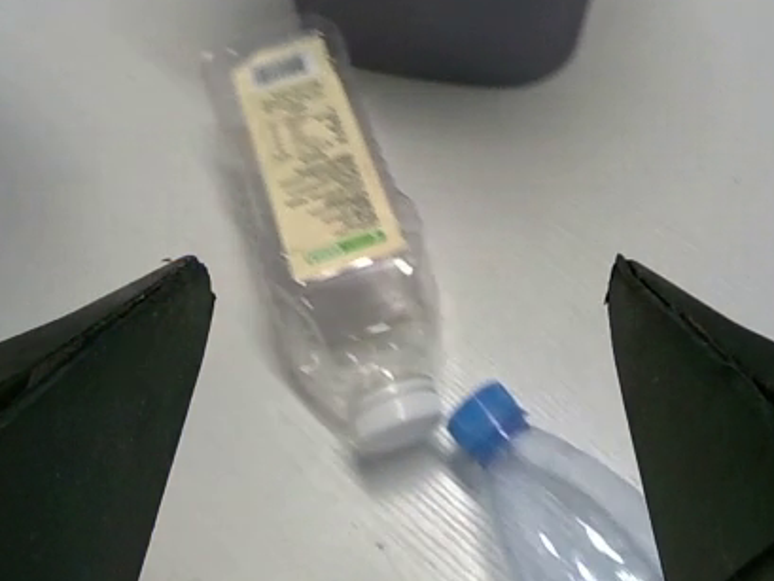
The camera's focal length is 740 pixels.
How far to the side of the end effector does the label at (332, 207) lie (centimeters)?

left by 4.4

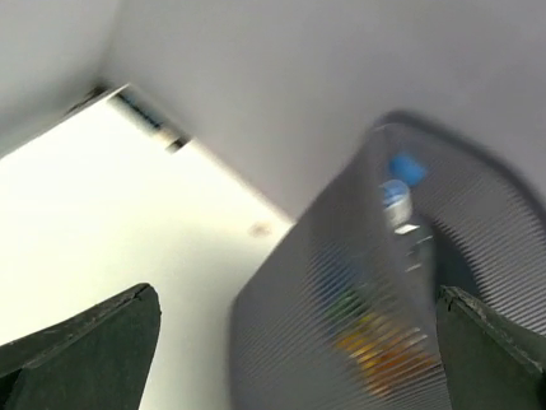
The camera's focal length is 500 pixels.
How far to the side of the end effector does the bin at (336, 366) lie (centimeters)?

right by 2.2

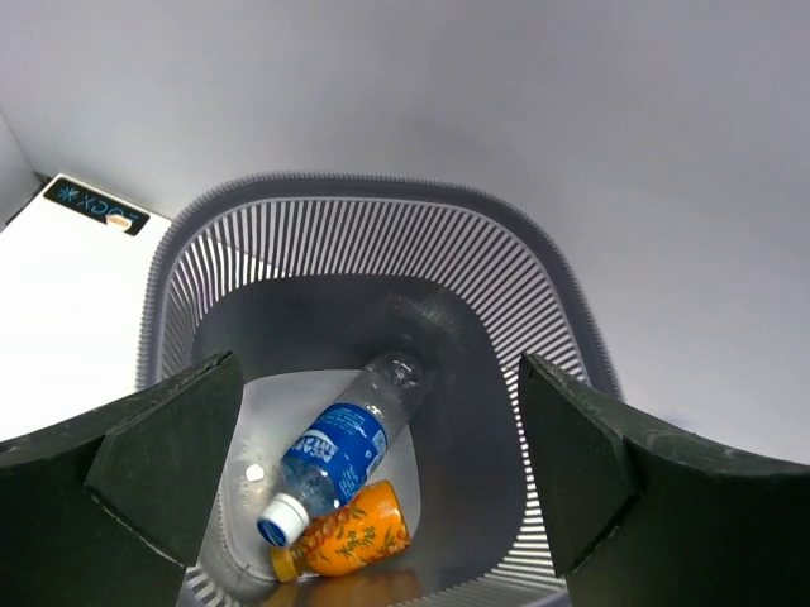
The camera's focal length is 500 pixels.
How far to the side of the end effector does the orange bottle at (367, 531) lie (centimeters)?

left by 1.8

